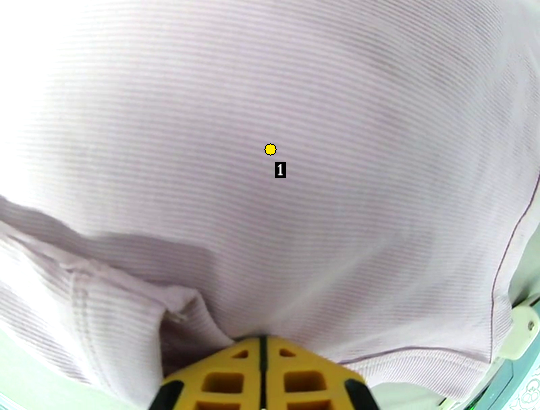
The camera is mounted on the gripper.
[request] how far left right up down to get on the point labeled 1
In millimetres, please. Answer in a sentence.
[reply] To face the point labeled 1 head-on, the hand should translate 2 millimetres to the left and 67 millimetres up.
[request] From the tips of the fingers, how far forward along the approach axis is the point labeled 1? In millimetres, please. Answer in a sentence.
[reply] The approach depth from the fingertips to the point labeled 1 is about 7 millimetres.
